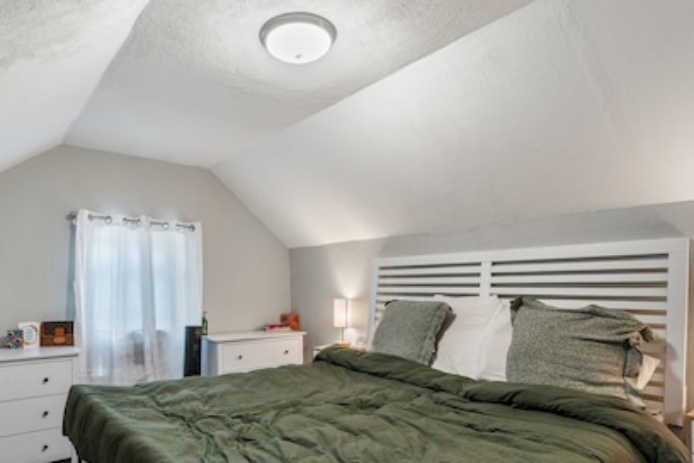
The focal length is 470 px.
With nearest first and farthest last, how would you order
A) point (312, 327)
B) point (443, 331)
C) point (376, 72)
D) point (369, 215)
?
point (376, 72), point (443, 331), point (369, 215), point (312, 327)

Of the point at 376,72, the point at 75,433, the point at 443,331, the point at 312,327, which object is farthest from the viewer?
the point at 312,327

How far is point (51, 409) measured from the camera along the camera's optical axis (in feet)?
9.02

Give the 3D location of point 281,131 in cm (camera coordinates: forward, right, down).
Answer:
(329, -46, -67)

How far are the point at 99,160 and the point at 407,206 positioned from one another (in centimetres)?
236

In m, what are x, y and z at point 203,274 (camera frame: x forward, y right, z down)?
(4.05, -1.27, 0.39)

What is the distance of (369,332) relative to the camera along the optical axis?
3.69m

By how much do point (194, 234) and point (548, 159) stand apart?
107 inches

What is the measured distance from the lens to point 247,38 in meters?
2.07

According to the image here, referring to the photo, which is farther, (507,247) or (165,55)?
(507,247)

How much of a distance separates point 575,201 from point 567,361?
3.05 feet

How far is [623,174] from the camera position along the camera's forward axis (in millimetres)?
2442

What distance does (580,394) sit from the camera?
1984 millimetres

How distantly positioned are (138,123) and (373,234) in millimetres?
1897

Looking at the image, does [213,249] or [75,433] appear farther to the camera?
[213,249]

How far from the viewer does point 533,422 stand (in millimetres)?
1829

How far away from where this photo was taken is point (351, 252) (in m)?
4.09

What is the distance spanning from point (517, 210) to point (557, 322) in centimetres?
81

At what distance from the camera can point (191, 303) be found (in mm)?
3830

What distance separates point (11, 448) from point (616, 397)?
3.25 meters

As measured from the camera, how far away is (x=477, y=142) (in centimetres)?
267

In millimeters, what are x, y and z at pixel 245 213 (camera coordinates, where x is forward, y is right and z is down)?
(4440, -967, -156)

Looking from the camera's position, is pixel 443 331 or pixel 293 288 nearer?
pixel 443 331
